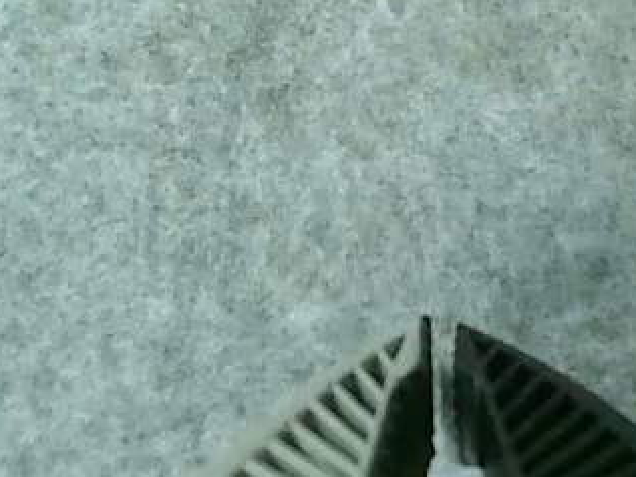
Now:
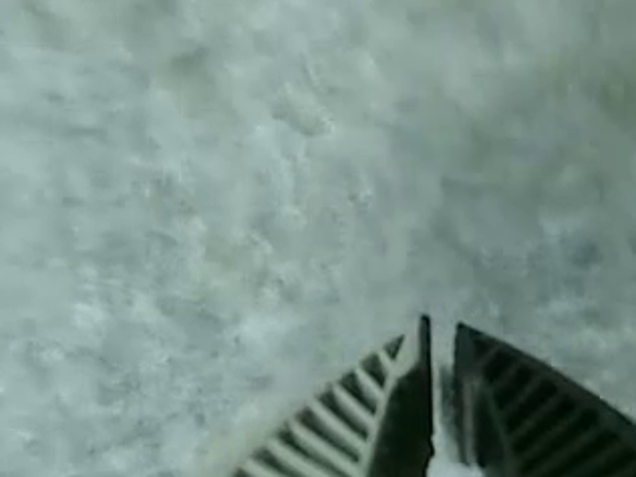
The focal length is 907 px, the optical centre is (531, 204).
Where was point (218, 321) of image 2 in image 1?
[270, 316]
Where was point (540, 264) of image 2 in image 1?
[555, 278]
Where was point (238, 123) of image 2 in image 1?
[307, 148]
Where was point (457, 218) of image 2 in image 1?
[485, 234]
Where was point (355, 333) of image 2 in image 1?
[388, 333]
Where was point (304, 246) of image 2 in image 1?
[352, 254]
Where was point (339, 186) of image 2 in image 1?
[386, 203]
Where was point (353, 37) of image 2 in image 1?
[409, 80]
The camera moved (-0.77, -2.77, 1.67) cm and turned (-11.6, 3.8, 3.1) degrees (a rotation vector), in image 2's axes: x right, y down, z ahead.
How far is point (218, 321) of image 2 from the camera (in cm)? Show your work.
In image 1: (270, 316)
Lens distortion: small
With the camera's turn undone = (270, 316) rotated by (11.6, -3.8, -3.1) degrees = (207, 148)
Shift in y = 148 - 321 = -173 px
Pixels from centre = 148 - 204 = -56 px
Depth = (focal length * move down - pixels from centre * move ahead) / shift = (907 * (-2.77) - (-56) * 1.67) / (-173) = (-2512.39 - (-93.52)) / (-173) = -2418.87 / (-173) = 14.0 cm
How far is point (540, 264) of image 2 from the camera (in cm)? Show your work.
In image 1: (555, 278)
Lens distortion: small
With the camera's turn undone = (555, 278) rotated by (11.6, -3.8, -3.1) degrees = (494, 94)
Shift in y = 94 - 264 = -170 px
Pixels from centre = 94 - 204 = -110 px
Depth = (focal length * move down - pixels from centre * move ahead) / shift = (907 * (-2.77) - (-110) * 1.67) / (-170) = (-2512.39 - (-183.7)) / (-170) = -2328.69 / (-170) = 13.7 cm
